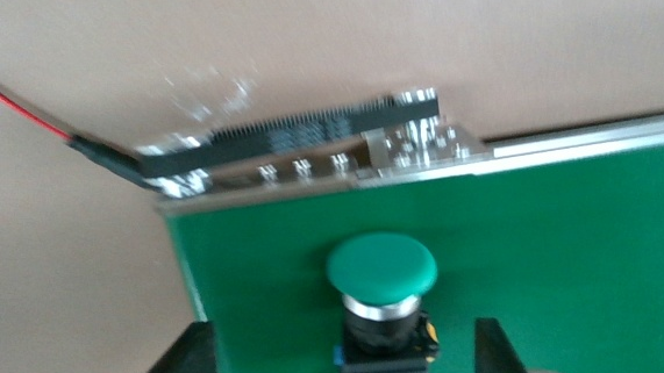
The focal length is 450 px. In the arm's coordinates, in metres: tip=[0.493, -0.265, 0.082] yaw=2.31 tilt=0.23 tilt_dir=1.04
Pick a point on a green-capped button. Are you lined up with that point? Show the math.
Green-capped button: at (382, 269)
Where the gripper would land: (346, 308)
Offset right in the image ≈ 0.014 m
Offset up in the image ≈ 0.016 m
Image right, in the arm's axes = (cos(yaw), sin(yaw)) = (cos(2.31), sin(2.31)) = (-0.674, 0.739)
Image up, in the arm's axes = (-sin(yaw), cos(yaw)) = (-0.739, -0.674)
Move = offset right * image right + offset up * image up = 0.014 * (-0.674, 0.739) + 0.016 * (-0.739, -0.674) = (-0.021, 0.000) m
Target = tip + move = (0.493, -0.265) + (-0.021, 0.000) = (0.472, -0.265) m
Length of the move = sqrt((-0.021)^2 + 0.000^2) = 0.021 m
Lined up (within 0.02 m)? 0.021 >= 0.02, so no
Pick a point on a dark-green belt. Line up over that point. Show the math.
Dark-green belt: at (605, 260)
Where the gripper would land: (346, 308)
Offset right in the image ≈ 0.111 m
Offset up in the image ≈ 0.007 m
Image right, in the arm's axes = (cos(yaw), sin(yaw)) = (cos(2.31), sin(2.31)) = (-0.674, 0.739)
Image up, in the arm's axes = (-sin(yaw), cos(yaw)) = (-0.739, -0.674)
Move = offset right * image right + offset up * image up = 0.111 * (-0.674, 0.739) + 0.007 * (-0.739, -0.674) = (-0.080, 0.077) m
Target = tip + move = (0.493, -0.265) + (-0.080, 0.077) = (0.413, -0.188) m
Length of the move = sqrt((-0.080)^2 + 0.077^2) = 0.111 m
Lined up already (within 0.02 m)? 0.111 >= 0.02, so no
